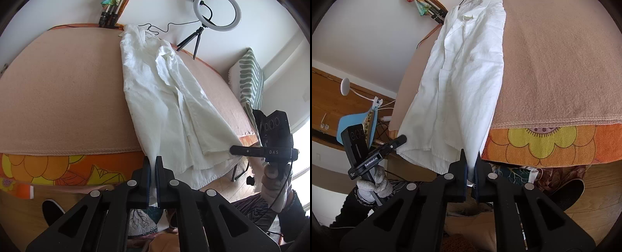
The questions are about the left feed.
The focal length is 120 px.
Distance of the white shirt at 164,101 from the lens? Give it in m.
0.218
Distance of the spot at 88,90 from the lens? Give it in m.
0.169
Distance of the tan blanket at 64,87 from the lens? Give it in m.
0.150
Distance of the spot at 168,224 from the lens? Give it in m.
0.399
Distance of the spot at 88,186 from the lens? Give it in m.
0.111
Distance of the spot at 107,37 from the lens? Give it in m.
0.295
